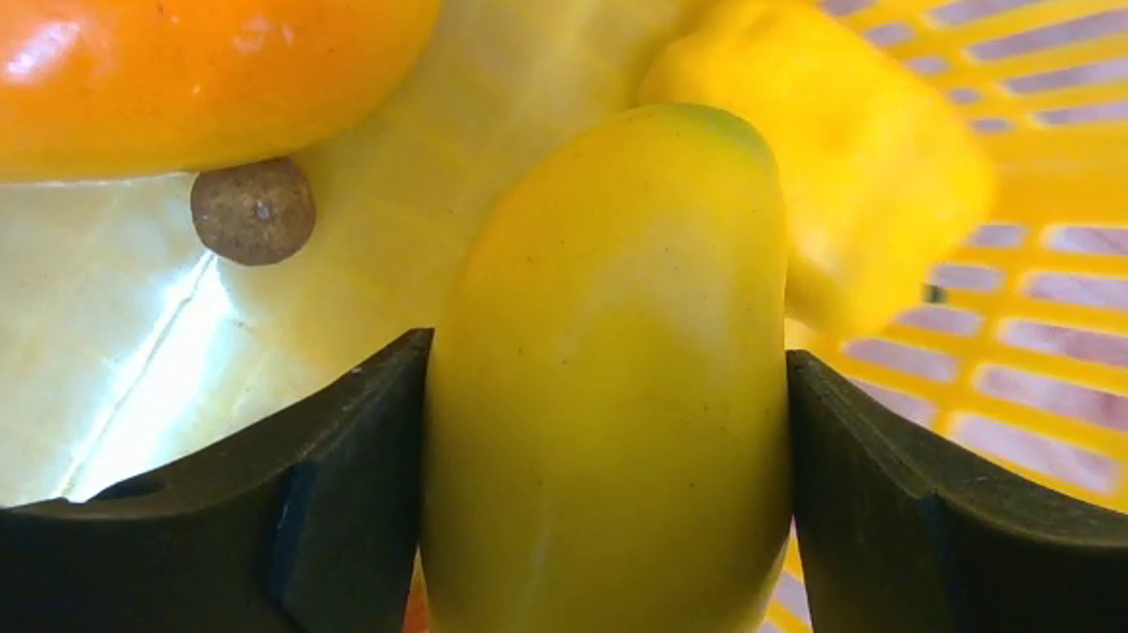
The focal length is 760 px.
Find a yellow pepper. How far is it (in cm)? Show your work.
Pixel: (886, 177)
Endpoints: (724, 1), (922, 284)
Size in the image = √((922 - 724)² + (284 - 1)²) = 345 px
Actual size ≈ 8.7 cm
Depth = focal length · actual size / size in the image = 760 · 8.7 / 345 = 19.2 cm
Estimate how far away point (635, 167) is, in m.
0.112
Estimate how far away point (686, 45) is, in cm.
19.4
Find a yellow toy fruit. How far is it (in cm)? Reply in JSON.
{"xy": [606, 527], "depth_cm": 10.2}
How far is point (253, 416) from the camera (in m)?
0.198
